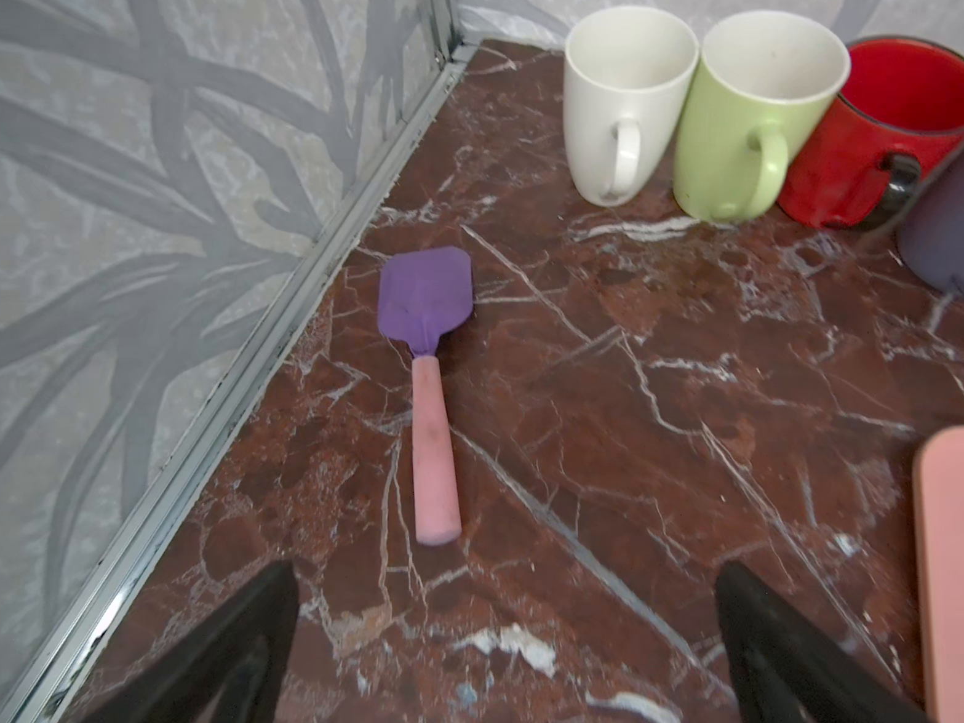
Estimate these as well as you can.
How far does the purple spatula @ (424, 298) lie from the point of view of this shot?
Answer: 28.6 cm from the camera.
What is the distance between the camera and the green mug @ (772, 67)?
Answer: 27.4 cm, roughly.
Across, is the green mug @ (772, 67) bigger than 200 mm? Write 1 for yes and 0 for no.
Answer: 0
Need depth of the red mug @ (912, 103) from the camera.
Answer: Maybe 27.9 cm.
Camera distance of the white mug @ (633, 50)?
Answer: Maybe 28.4 cm.
